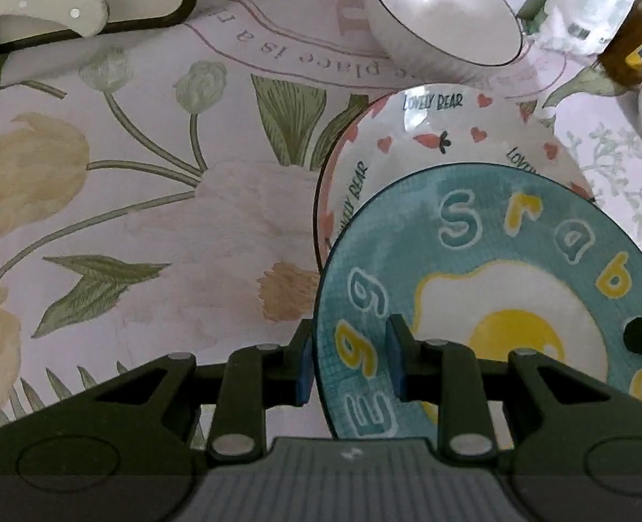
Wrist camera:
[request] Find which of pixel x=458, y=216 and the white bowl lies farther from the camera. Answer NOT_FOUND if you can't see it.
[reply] white bowl
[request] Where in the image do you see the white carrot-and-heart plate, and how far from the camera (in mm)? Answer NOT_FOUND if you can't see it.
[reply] x=431, y=126, 229 mm
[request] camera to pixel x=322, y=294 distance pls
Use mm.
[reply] 146
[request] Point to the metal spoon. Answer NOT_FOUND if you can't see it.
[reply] NOT_FOUND
